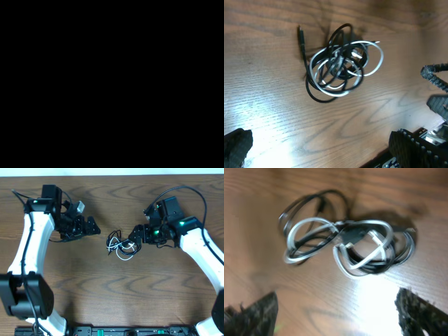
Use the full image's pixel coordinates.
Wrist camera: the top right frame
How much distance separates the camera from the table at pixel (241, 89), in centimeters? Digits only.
20
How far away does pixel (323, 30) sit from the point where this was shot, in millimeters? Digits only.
256
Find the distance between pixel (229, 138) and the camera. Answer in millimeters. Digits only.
74
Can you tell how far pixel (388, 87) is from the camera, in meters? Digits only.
0.42
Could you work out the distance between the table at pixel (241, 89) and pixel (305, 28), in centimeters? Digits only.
13
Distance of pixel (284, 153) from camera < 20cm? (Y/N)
N.
